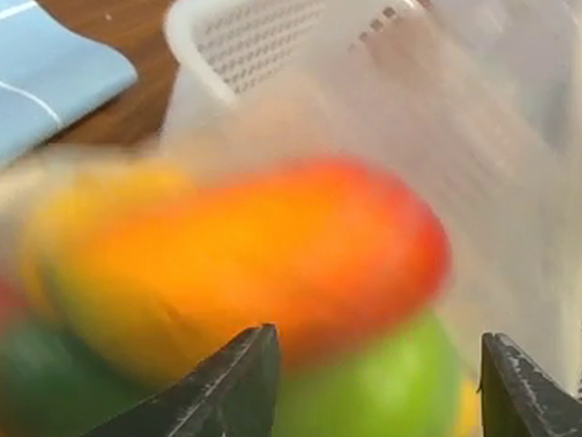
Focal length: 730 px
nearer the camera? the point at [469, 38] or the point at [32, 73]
point at [469, 38]

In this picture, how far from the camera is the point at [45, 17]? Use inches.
18.2

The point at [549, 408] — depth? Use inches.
3.7

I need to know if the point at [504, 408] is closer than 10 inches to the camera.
yes

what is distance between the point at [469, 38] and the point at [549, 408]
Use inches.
4.2

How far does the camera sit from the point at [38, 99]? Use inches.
16.1

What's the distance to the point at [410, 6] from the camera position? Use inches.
21.3

